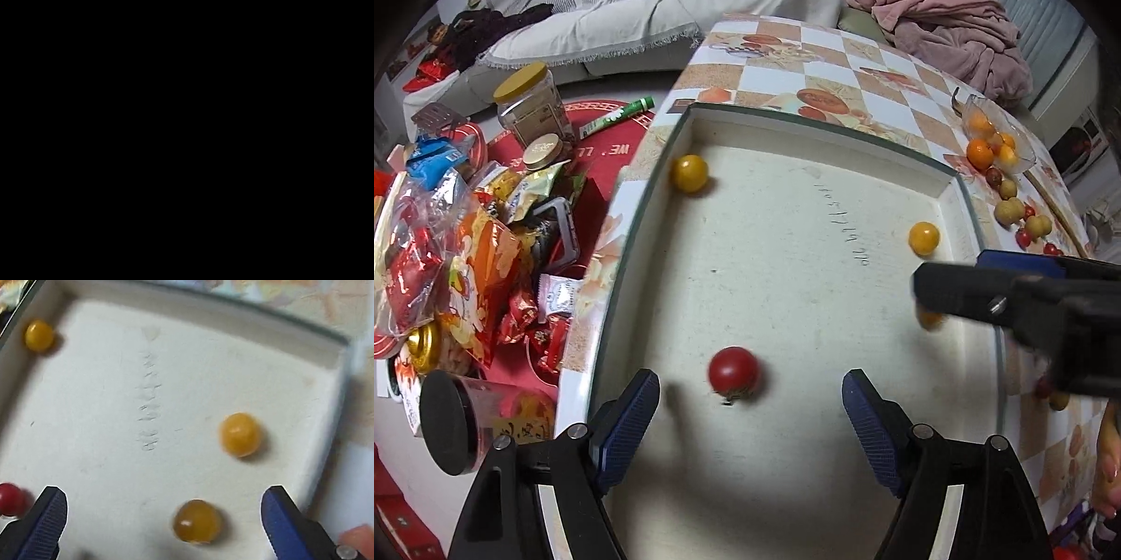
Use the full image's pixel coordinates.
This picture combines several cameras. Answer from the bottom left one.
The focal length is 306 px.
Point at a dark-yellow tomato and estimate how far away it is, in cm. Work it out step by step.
Position in the image: (196, 521)
Endpoints: (173, 521), (222, 521)
Size in the image = 222 - 173 = 49 px
True size ≈ 2.3 cm
Distance = focal length · true size / size in the image = 306 · 2.3 / 49 = 14.4 cm
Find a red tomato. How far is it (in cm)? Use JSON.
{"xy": [8, 498], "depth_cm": 16.9}
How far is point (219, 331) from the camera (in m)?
0.18
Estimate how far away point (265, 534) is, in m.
0.14
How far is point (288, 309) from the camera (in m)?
0.17
